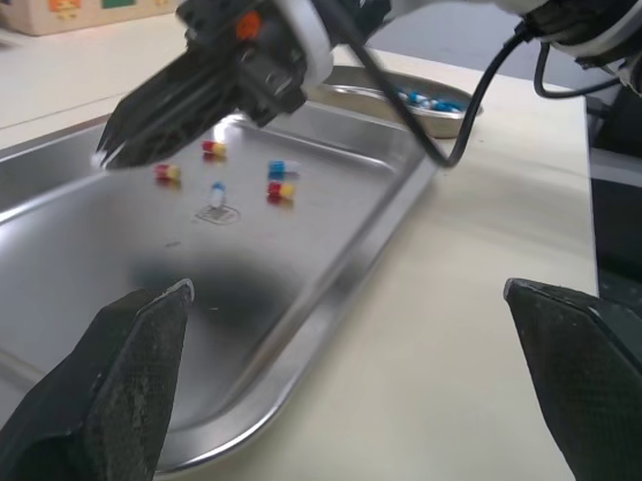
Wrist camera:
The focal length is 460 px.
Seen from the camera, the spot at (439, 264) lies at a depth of 24 cm.
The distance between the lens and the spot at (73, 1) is 58 cm.
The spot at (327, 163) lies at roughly 33 cm from the camera.
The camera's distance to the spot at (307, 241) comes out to 25 cm.
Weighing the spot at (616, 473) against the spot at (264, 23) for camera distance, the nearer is the spot at (616, 473).
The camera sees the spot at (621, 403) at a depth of 7 cm.
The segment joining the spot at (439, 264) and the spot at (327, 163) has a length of 13 cm.
